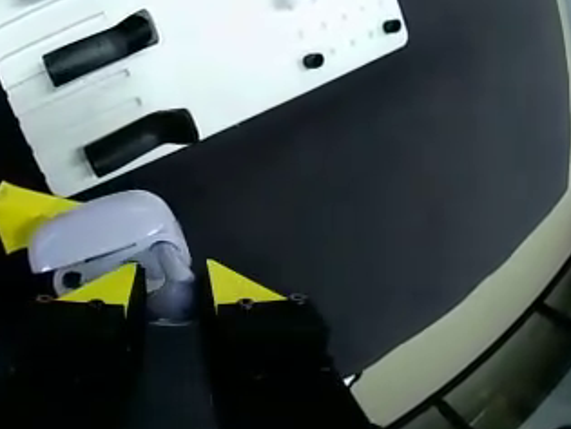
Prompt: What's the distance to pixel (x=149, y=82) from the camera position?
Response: 0.215 meters

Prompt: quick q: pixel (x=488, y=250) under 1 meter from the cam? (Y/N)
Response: Y

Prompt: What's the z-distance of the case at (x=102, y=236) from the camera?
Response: 0.104 meters

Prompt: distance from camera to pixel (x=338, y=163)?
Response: 0.298 meters

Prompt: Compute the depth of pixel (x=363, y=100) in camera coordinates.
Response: 0.289 meters

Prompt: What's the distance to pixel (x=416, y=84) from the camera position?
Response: 0.307 meters

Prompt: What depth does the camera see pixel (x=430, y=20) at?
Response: 0.294 meters

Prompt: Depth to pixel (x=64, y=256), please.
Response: 0.100 meters

